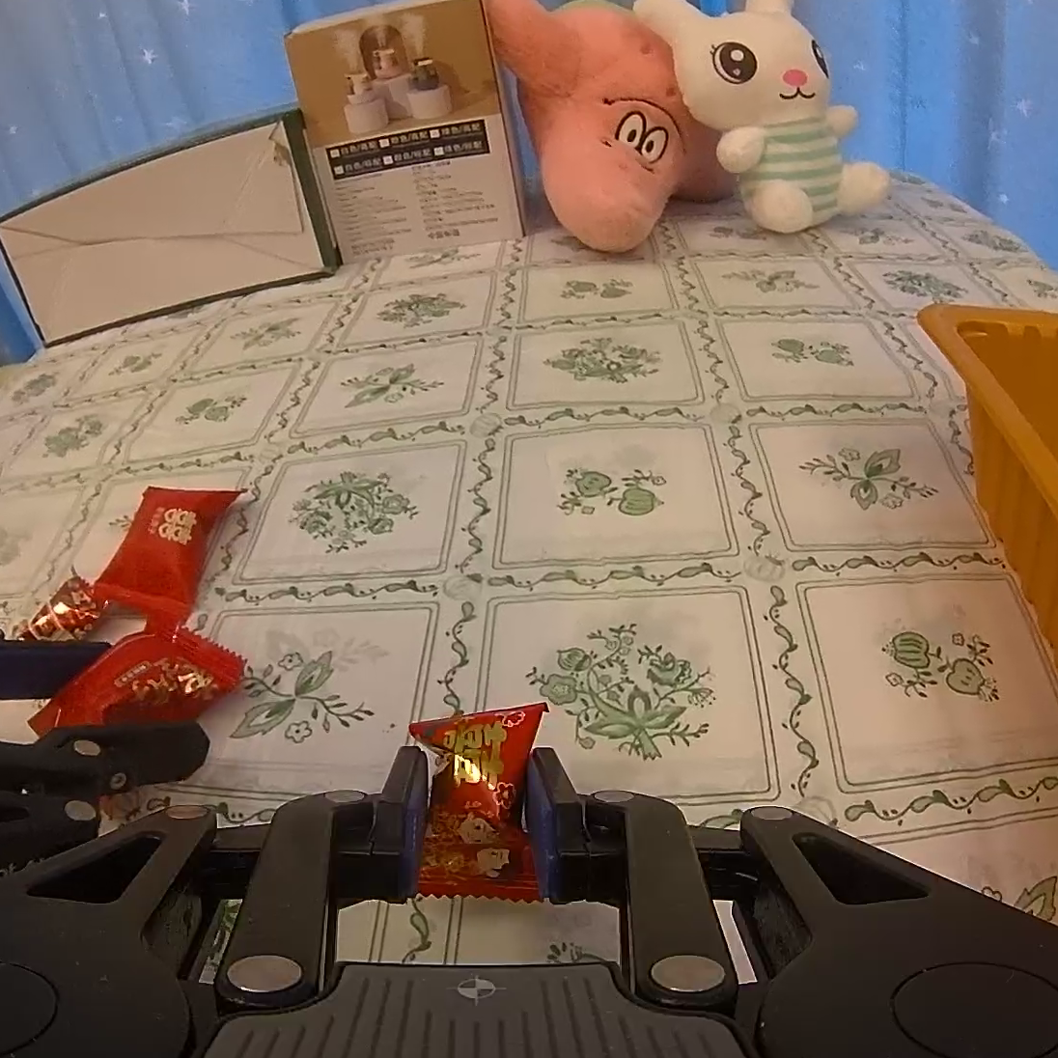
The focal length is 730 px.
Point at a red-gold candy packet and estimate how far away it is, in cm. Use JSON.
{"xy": [477, 793], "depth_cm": 13.4}
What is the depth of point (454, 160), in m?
0.423
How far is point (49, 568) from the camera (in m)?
0.301
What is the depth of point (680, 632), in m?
0.213
